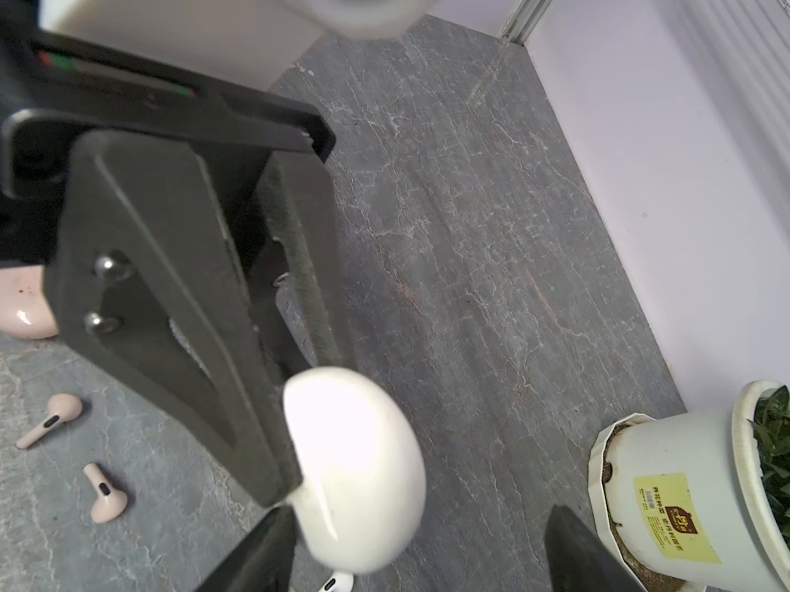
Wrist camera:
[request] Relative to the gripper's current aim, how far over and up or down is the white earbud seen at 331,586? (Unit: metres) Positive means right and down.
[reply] (-0.056, +0.163)
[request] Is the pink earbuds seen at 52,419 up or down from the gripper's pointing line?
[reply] down
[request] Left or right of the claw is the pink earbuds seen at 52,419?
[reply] left
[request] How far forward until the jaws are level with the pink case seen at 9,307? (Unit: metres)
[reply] 0.127
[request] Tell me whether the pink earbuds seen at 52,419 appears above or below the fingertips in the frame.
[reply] above
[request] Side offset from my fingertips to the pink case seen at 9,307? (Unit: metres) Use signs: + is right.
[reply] -0.235
